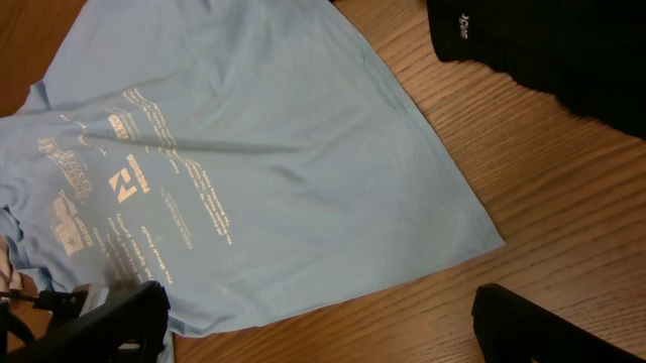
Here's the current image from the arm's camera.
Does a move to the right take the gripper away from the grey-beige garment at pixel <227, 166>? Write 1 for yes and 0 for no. 1
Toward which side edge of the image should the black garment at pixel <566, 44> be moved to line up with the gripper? left
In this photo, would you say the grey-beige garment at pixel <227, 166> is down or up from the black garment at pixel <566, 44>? down
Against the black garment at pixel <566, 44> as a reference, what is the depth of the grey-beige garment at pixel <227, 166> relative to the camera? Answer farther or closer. farther
